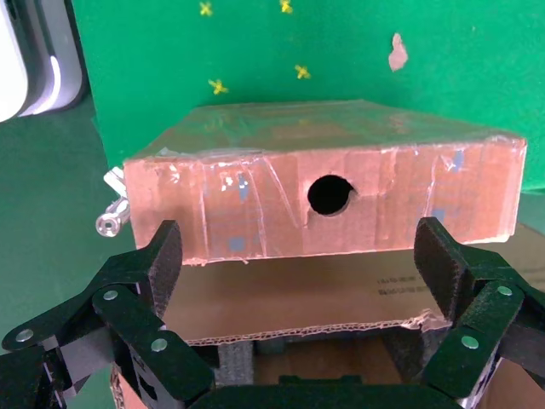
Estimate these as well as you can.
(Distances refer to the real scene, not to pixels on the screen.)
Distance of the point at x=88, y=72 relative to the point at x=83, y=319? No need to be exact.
Looks like 32 centimeters.
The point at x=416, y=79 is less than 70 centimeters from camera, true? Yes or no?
Yes
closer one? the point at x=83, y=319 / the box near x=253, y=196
That's the point at x=83, y=319.
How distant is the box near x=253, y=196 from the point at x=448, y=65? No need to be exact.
About 29 centimeters, straight-line.
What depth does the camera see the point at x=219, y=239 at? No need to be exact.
Maybe 16 centimeters.
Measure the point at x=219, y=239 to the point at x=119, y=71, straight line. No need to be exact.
Roughly 27 centimeters.
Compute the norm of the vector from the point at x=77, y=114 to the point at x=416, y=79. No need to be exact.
Estimated: 33 centimeters.
